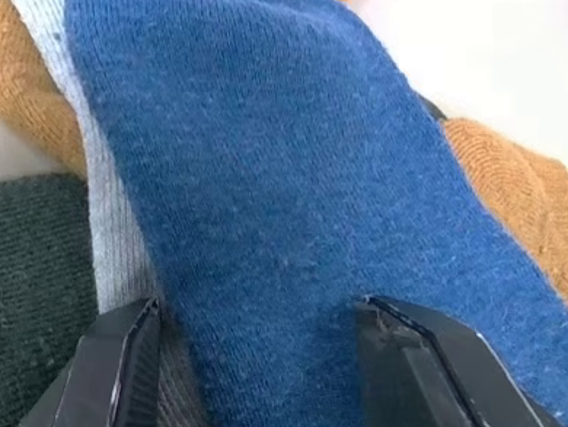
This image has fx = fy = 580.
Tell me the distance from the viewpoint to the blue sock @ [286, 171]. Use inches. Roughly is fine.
4 inches.
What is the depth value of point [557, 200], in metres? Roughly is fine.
0.16 metres.
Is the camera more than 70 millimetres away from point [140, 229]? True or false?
True.
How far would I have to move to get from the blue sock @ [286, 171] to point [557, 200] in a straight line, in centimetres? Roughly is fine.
9 centimetres.
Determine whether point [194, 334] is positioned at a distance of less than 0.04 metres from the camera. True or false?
False.
